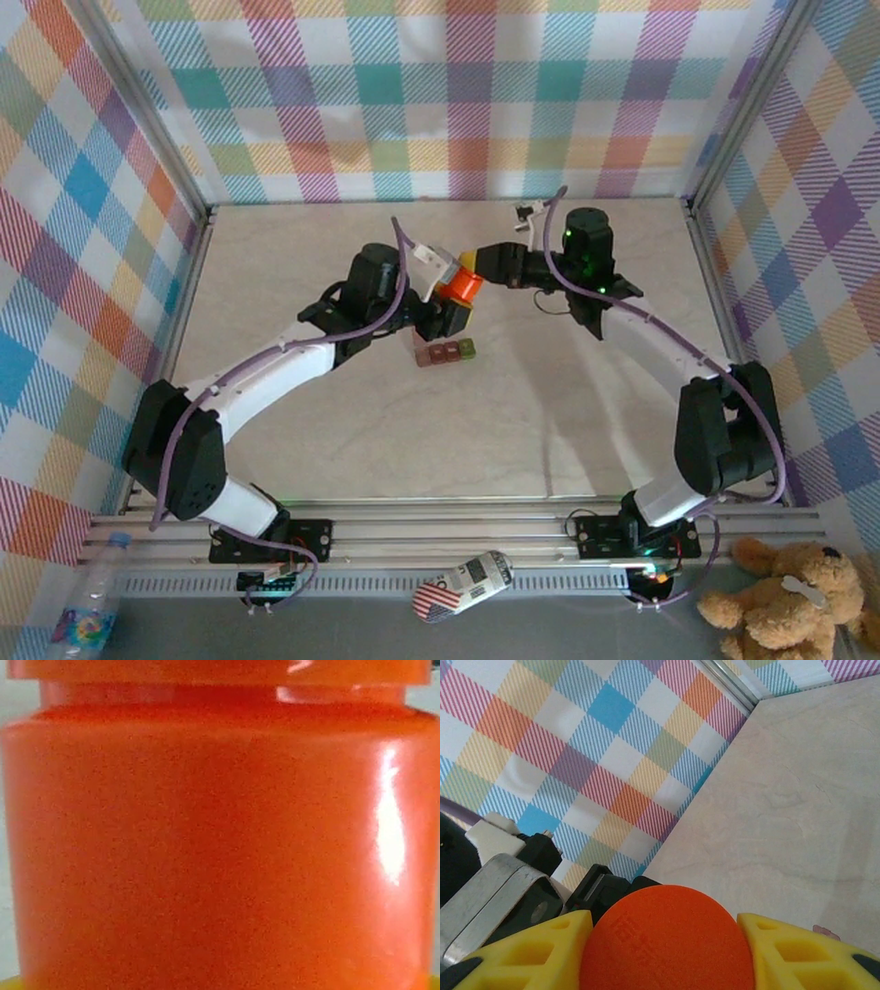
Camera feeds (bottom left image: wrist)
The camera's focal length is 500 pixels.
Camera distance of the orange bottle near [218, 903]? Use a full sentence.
As far as I can tell, the orange bottle near [218, 903] is 5.1 cm from the camera.
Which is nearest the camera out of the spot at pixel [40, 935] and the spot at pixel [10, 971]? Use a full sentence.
Of the spot at pixel [10, 971] and the spot at pixel [40, 935], the one nearer the lens is the spot at pixel [40, 935].
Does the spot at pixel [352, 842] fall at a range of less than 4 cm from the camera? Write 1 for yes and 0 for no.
0
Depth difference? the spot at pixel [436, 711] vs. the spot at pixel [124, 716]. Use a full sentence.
Along the optical axis, the spot at pixel [436, 711] lies beyond the spot at pixel [124, 716] by 44.9 cm.
